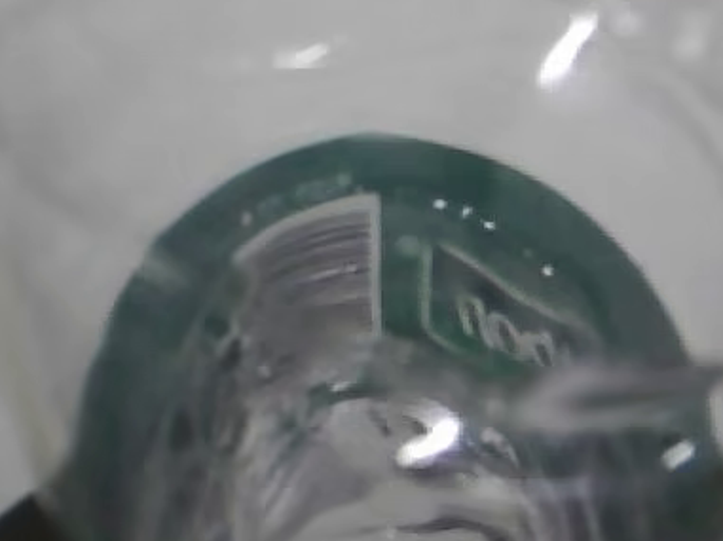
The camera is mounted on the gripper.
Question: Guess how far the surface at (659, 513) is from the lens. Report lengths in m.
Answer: roughly 0.080 metres

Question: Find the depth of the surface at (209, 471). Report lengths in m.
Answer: roughly 0.107 metres

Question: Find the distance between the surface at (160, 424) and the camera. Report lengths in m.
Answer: roughly 0.099 metres

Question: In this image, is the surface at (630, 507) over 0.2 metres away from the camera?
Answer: no

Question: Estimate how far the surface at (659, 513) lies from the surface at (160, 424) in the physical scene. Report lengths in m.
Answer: roughly 0.050 metres

